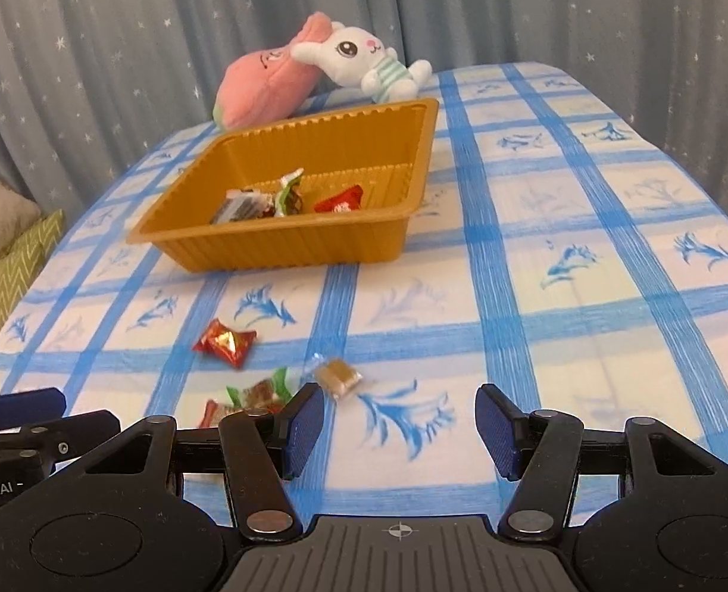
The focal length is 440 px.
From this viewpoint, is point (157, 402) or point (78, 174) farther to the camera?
point (78, 174)

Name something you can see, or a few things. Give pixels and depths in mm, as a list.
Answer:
- green-and-brown wrapper (264, 393): 260 mm
- white rabbit plush (365, 59): 554 mm
- red candy (227, 343): 303 mm
- orange plastic tray (282, 250): 357 mm
- pink plush (270, 83): 600 mm
- brown caramel cube (340, 376): 262 mm

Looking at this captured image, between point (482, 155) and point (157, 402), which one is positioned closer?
point (157, 402)

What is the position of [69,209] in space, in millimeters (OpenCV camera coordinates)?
(-875, -247, 1090)

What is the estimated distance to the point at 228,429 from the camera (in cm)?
8.7

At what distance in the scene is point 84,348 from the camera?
364 mm

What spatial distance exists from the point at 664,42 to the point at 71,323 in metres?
1.167

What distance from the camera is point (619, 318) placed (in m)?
0.251

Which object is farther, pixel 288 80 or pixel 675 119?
pixel 675 119

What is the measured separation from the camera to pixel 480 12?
2.320 feet

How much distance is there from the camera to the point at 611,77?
740 millimetres

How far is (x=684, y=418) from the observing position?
0.614 ft

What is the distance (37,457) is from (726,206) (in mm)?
1361

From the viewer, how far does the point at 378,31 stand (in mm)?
740

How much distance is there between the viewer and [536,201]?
369 millimetres

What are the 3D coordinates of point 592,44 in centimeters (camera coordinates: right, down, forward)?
(45.4, -51.0, 70.9)

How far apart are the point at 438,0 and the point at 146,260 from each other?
0.669m

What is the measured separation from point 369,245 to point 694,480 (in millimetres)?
295
